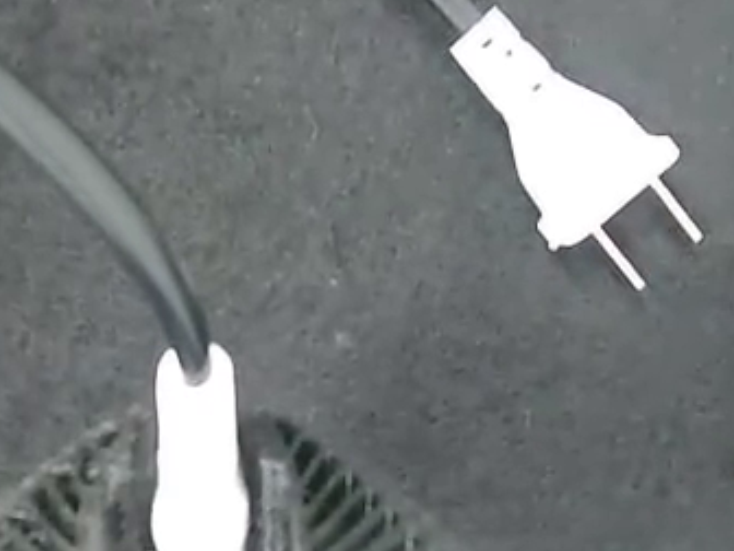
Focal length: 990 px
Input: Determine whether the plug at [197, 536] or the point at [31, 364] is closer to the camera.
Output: plug at [197, 536]
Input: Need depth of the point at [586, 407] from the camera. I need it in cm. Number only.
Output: 17.5
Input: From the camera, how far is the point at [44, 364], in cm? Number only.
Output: 16.6
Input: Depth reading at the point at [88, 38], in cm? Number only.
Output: 16.8
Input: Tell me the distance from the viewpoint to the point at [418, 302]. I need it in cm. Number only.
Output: 17.3
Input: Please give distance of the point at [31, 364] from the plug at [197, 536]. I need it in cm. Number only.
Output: 6.7
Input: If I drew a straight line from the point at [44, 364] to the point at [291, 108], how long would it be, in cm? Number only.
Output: 6.1
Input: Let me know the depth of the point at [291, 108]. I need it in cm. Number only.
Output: 17.1
